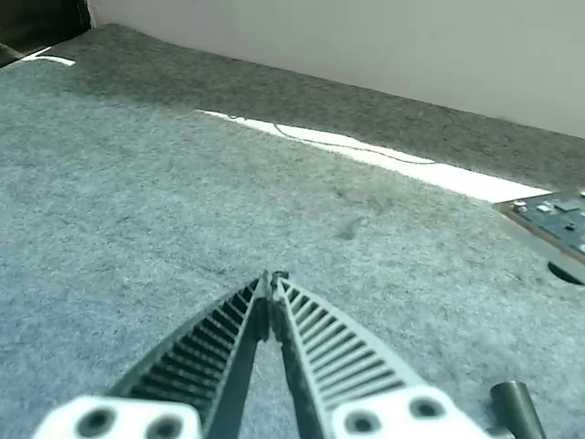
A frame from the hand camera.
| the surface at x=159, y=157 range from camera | 35.5 cm |
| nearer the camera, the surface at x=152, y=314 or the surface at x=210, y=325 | the surface at x=210, y=325 |
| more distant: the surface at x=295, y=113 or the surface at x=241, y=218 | the surface at x=295, y=113 |
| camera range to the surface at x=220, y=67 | 48.0 cm |
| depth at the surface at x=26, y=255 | 27.4 cm |
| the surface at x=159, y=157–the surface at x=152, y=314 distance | 15.7 cm |
